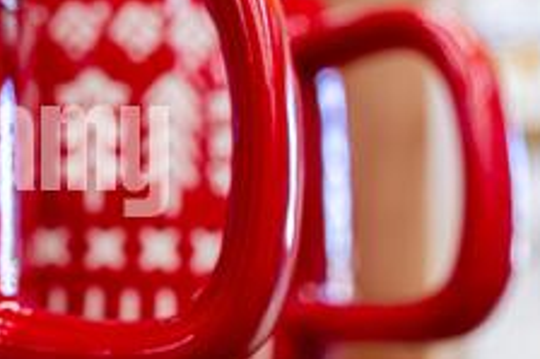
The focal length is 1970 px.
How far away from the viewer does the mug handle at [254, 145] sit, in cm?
~30.8cm
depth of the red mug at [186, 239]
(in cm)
~40.1cm
